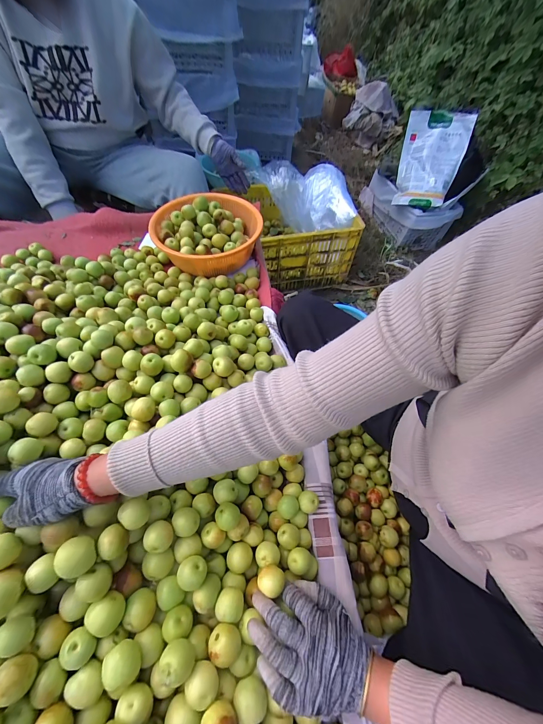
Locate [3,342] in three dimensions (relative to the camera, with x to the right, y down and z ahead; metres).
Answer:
(-0.435, -0.031, 0.454)

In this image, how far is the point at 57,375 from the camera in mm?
438

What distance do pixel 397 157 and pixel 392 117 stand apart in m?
0.49

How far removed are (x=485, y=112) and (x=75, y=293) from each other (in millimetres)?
1976

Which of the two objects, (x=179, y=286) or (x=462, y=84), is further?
(x=462, y=84)

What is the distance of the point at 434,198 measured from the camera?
1288mm

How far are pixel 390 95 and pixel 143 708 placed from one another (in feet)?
8.92

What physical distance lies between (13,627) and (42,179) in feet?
3.88

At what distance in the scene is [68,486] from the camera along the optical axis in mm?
288

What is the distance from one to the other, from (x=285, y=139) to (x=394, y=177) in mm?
878

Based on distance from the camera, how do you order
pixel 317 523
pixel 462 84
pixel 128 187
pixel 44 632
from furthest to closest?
1. pixel 462 84
2. pixel 128 187
3. pixel 317 523
4. pixel 44 632

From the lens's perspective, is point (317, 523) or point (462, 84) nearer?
point (317, 523)

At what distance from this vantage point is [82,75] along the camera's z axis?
90.6 cm

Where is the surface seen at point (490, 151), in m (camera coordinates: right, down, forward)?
(1.047, -1.002, 1.336)

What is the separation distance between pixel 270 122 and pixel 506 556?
7.235 feet

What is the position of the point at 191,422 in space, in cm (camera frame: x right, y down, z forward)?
(-8.5, 6.4, 29.6)

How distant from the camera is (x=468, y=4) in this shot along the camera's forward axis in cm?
138.9

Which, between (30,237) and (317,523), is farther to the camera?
(30,237)

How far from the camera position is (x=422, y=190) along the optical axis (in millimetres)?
1292

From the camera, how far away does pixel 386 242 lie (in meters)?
1.45

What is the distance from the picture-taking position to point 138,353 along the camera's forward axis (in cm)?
46.1

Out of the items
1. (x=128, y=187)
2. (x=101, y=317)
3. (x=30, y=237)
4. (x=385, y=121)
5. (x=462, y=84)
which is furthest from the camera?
(x=385, y=121)

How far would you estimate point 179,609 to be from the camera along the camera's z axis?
1.055 feet
